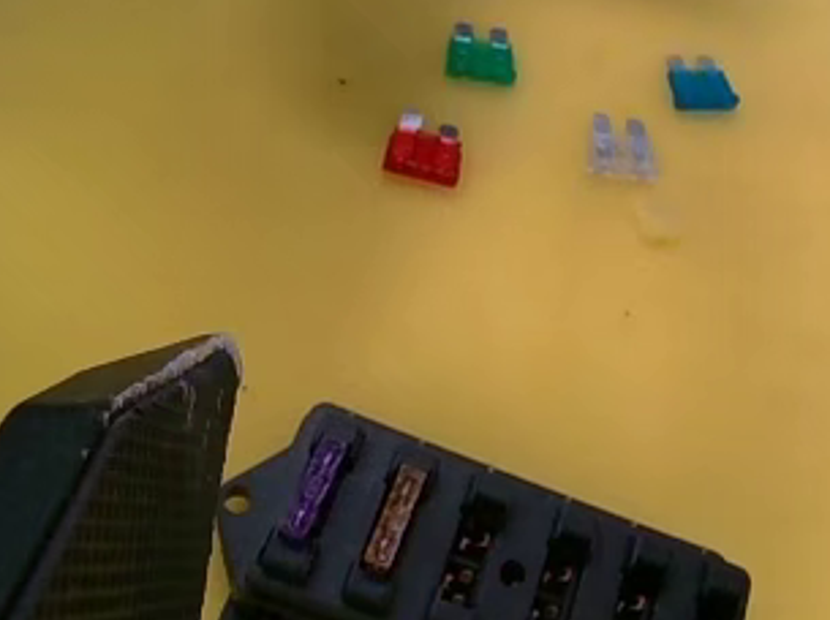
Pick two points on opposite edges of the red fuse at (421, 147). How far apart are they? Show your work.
Physical span ≈ 1.7 cm
Edge pixels: (389, 139), (460, 157)
Apparent span = √((460 − 389)² + (157 − 139)²) = 73 px
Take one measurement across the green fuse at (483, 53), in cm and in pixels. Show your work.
Physical span ≈ 1.7 cm
Edge pixels: (447, 49), (512, 58)
Apparent span = √((512 − 447)² + (58 − 49)²) = 66 px
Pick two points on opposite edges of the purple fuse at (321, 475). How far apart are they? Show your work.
Physical span ≈ 2.0 cm
Edge pixels: (295, 539), (338, 436)
Apparent span = √((338 − 295)² + (539 − 436)²) = 112 px
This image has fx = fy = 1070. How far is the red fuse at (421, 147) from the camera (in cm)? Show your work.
Depth = focal length × physical span / apparent span = 1070 × 1.7 / 73 = 24.9 cm
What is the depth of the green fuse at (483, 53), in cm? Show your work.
Depth = focal length × physical span / apparent span = 1070 × 1.7 / 66 = 27.6 cm
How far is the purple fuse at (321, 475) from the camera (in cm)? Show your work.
Depth = focal length × physical span / apparent span = 1070 × 2.0 / 112 = 19.1 cm
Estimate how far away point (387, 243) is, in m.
0.242
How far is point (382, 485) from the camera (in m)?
0.193
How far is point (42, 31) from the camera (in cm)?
24.5
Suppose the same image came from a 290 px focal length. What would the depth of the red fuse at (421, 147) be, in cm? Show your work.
Depth = focal length × physical span / apparent span = 290 × 1.7 / 73 = 6.8 cm
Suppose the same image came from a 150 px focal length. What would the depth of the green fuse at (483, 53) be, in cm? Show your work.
Depth = focal length × physical span / apparent span = 150 × 1.7 / 66 = 3.9 cm
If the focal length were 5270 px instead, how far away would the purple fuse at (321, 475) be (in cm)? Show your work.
Depth = focal length × physical span / apparent span = 5270 × 2.0 / 112 = 94.1 cm
